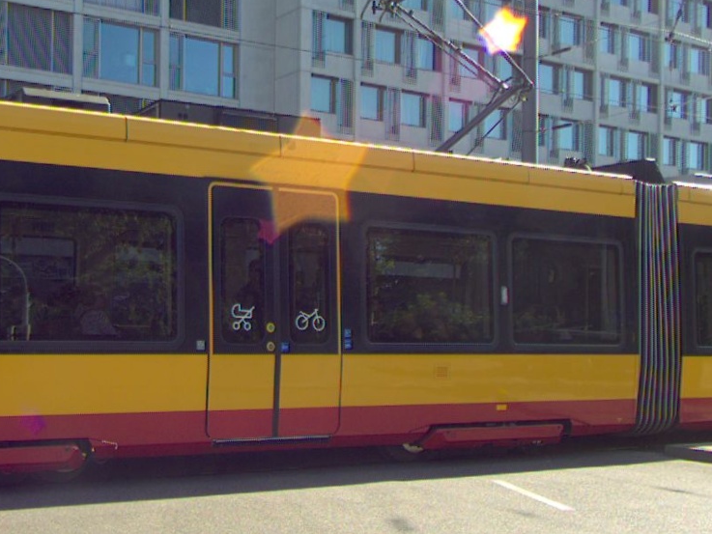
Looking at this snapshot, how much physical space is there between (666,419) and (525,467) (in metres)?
3.50

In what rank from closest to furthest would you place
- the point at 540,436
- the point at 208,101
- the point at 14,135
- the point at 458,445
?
1. the point at 14,135
2. the point at 208,101
3. the point at 458,445
4. the point at 540,436

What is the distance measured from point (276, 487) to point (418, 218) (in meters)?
3.46

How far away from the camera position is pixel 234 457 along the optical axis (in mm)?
10038

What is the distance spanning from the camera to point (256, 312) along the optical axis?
9.10 metres

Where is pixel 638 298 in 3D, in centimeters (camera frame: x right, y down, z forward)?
(332, 40, 1259)

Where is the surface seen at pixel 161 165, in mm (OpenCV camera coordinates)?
(-1796, -910, 8718)

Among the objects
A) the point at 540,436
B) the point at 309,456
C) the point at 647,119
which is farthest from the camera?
the point at 647,119

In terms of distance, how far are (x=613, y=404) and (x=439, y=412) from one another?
2850 millimetres

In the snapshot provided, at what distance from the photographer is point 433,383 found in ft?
34.6

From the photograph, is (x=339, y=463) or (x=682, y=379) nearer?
(x=339, y=463)

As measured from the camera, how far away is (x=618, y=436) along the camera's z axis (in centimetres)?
1336

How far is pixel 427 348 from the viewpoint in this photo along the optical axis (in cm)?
1052

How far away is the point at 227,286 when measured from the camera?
10.00 meters

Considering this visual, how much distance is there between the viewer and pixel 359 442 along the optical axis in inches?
405

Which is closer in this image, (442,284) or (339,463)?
(339,463)

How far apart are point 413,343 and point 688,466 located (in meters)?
3.10

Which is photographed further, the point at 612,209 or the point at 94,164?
the point at 612,209

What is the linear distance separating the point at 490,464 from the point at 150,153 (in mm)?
4644

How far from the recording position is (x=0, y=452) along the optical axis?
7.85 m

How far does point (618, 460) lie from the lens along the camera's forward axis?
1090 cm

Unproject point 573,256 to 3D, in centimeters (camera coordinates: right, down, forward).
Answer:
(246, -11, 1200)

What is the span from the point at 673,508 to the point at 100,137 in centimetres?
564
